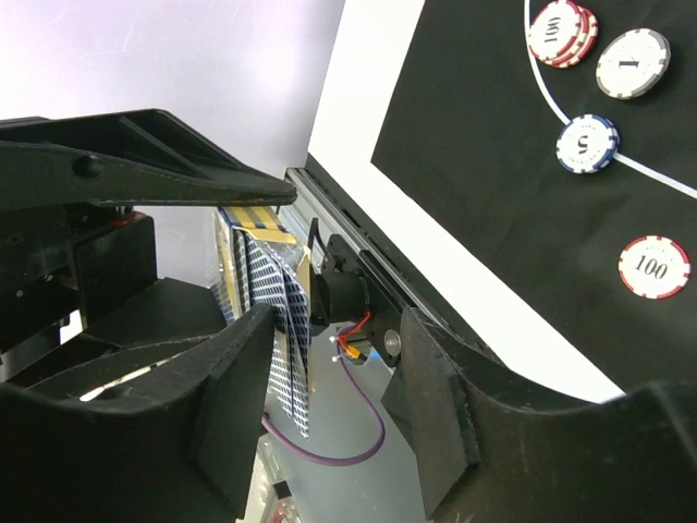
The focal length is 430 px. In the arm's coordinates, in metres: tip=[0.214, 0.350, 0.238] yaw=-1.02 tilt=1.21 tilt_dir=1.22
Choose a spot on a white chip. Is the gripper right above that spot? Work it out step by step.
White chip: pixel (655, 264)
Where the gripper would land: (653, 283)
Offset right in the image ≈ 0.000 m
Offset up in the image ≈ 0.012 m
Image right, in the arm's axes = (cos(yaw), sin(yaw)) = (cos(-1.02), sin(-1.02)) = (0.523, -0.852)
Image up, in the arm's axes = (-sin(yaw), cos(yaw)) = (0.852, 0.523)
Move = offset right × image right + offset up × image up = 0.000 × (0.523, -0.852) + 0.012 × (0.852, 0.523) = (0.010, 0.006) m
New position = tip + move = (0.214, 0.350) + (0.010, 0.006) = (0.224, 0.356) m
Distance to move = √(0.010² + 0.006²) = 0.012 m
Lined up (within 0.02 m)? 0.012 < 0.02, so yes
